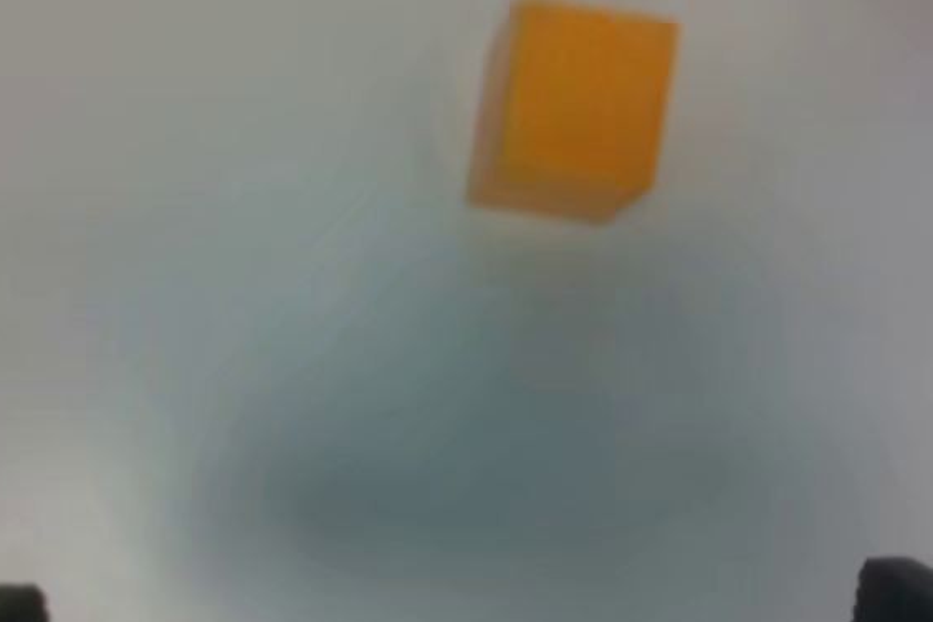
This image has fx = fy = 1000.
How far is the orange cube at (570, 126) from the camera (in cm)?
25.4
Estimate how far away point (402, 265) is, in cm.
27.0
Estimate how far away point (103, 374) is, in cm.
26.2
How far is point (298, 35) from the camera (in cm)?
27.0
